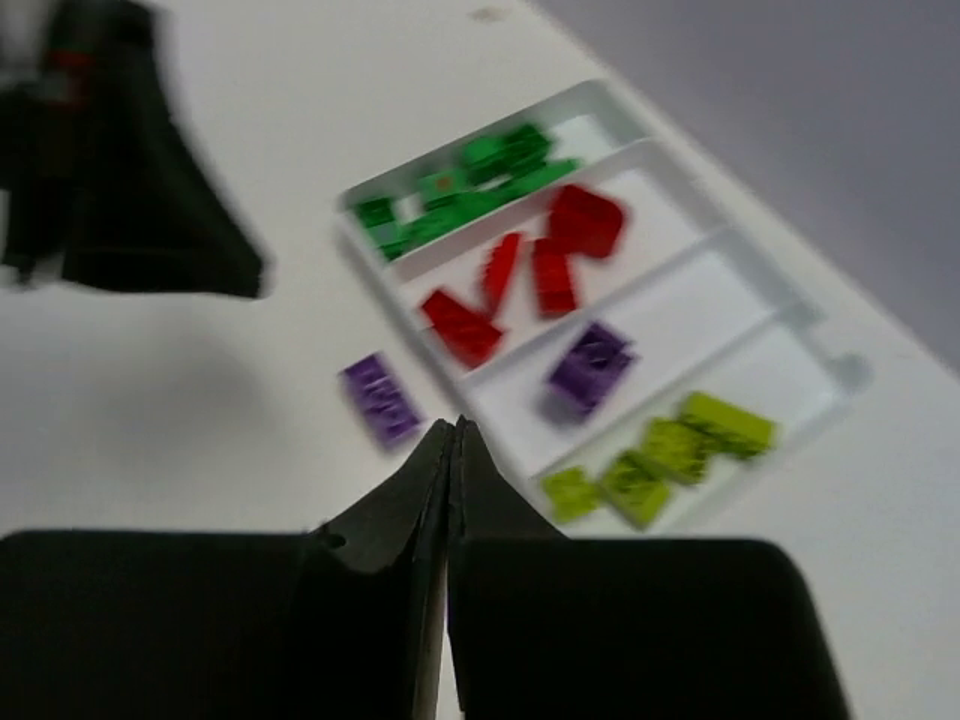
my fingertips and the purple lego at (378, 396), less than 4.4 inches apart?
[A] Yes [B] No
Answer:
[B] No
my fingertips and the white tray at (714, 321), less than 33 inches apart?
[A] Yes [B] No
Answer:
[A] Yes
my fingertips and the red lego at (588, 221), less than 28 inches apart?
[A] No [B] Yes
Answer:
[B] Yes
